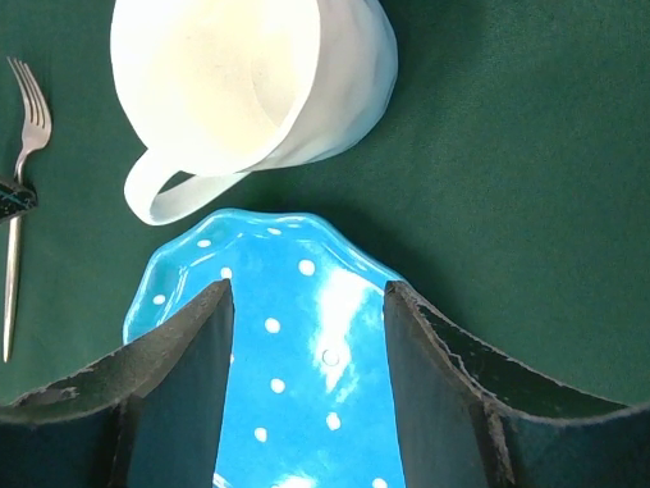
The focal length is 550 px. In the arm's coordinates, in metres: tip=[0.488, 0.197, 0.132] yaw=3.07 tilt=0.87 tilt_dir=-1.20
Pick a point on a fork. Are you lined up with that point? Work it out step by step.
Fork: pixel (39, 119)
Going straight down, the gripper lands at: (421, 239)
Offset right in the picture ≈ -0.253 m
Offset up in the picture ≈ 0.060 m
Picture right, in the arm's axes = (cos(yaw), sin(yaw)) = (cos(3.07), sin(3.07)) = (-0.997, 0.072)
Picture up, in the arm's axes = (-sin(yaw), cos(yaw)) = (-0.072, -0.997)
Move = offset right * picture right + offset up * picture up = -0.253 * (-0.997, 0.072) + 0.060 * (-0.072, -0.997) = (0.248, -0.078) m
Goal = tip + move = (0.488, 0.197) + (0.248, -0.078) = (0.736, 0.119) m
Length of the move = sqrt(0.248^2 + (-0.078)^2) = 0.260 m
Lined up (within 0.02 m)? 0.260 >= 0.02, so no
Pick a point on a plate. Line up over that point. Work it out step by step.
Plate: pixel (310, 468)
Going straight down, the gripper lands at: (421, 239)
Offset right in the picture ≈ -0.054 m
Offset up in the picture ≈ -0.124 m
Picture right, in the arm's axes = (cos(yaw), sin(yaw)) = (cos(3.07), sin(3.07)) = (-0.997, 0.072)
Picture up, in the arm's axes = (-sin(yaw), cos(yaw)) = (-0.072, -0.997)
Move = offset right * picture right + offset up * picture up = -0.054 * (-0.997, 0.072) + (-0.124) * (-0.072, -0.997) = (0.063, 0.120) m
Goal = tip + move = (0.488, 0.197) + (0.063, 0.120) = (0.551, 0.317) m
Length of the move = sqrt(0.063^2 + 0.120^2) = 0.136 m
Lined up before moving (within 0.02 m)? 0.136 >= 0.02, so no
